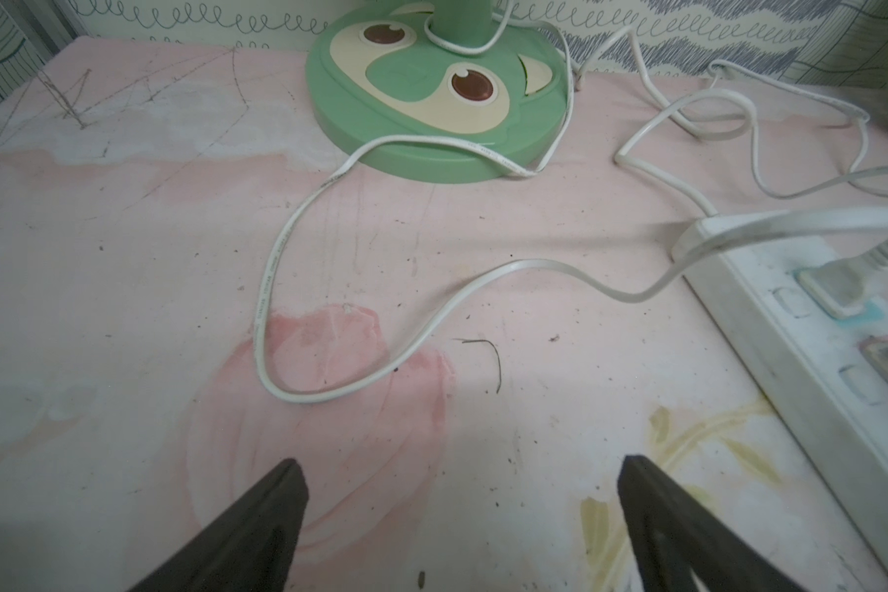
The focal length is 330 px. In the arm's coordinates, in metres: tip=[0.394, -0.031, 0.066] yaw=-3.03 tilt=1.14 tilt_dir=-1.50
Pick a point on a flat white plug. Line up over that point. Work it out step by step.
Flat white plug: at (837, 287)
Spot straight below the gripper: (455, 505)
Offset right in the image: about 0.198 m
Offset up in the image: about 0.087 m
Image right, in the arm's axes = (cos(yaw), sin(yaw)) = (cos(-3.03), sin(-3.03)) = (-0.994, -0.111)
Image up, in the arm's axes = (-sin(yaw), cos(yaw)) = (0.111, -0.994)
Move = offset right * image right + offset up * image up = 0.198 * (-0.994, -0.111) + 0.087 * (0.111, -0.994) = (-0.187, -0.108) m
New position = tip + move = (0.394, -0.031) + (-0.187, -0.108) = (0.207, -0.139) m
Distance to move = sqrt((-0.187)^2 + (-0.108)^2) = 0.216 m
Lined up before moving (within 0.02 m)? 0.216 >= 0.02, so no
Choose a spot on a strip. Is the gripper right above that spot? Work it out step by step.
Strip: at (817, 385)
Spot straight below the gripper: (455, 505)
Offset right in the image: about 0.162 m
Offset up in the image: about 0.040 m
Image right, in the arm's axes = (cos(yaw), sin(yaw)) = (cos(-3.03), sin(-3.03)) = (-0.994, -0.111)
Image up, in the arm's axes = (-sin(yaw), cos(yaw)) = (0.111, -0.994)
Move = offset right * image right + offset up * image up = 0.162 * (-0.994, -0.111) + 0.040 * (0.111, -0.994) = (-0.157, -0.058) m
New position = tip + move = (0.394, -0.031) + (-0.157, -0.058) = (0.237, -0.089) m
Distance to move = sqrt((-0.157)^2 + (-0.058)^2) = 0.167 m
Lined up (within 0.02 m)? 0.167 >= 0.02, so no
